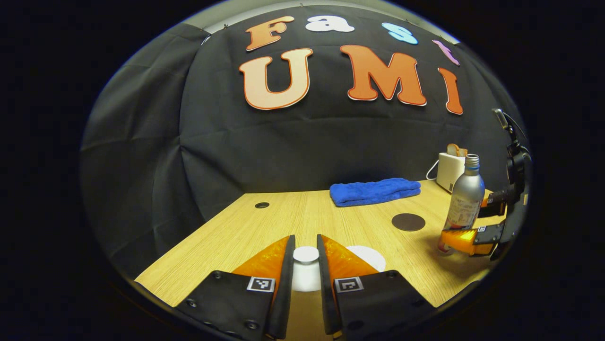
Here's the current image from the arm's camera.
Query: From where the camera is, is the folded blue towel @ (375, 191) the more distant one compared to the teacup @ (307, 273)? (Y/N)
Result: Y
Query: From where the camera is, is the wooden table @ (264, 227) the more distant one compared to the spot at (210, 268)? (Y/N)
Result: Y
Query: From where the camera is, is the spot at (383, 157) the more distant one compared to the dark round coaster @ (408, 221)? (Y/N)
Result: Y
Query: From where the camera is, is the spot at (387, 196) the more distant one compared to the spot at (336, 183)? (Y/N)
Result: N
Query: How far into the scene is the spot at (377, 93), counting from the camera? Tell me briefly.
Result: 17.6 inches.
